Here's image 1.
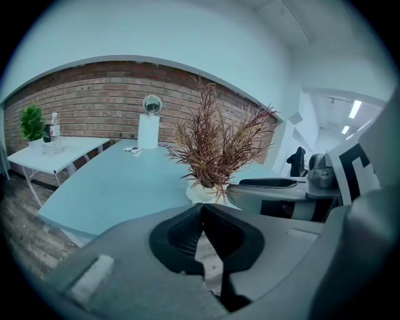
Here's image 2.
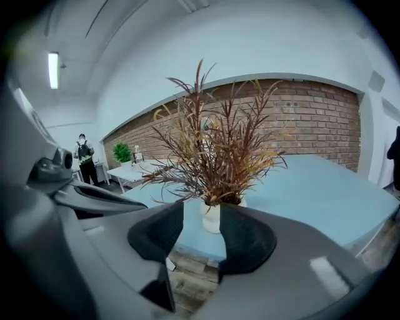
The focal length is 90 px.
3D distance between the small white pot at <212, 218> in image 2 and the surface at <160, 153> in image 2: 46.5 inches
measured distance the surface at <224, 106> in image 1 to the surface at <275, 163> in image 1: 54.7 inches
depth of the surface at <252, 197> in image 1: 3.3 inches
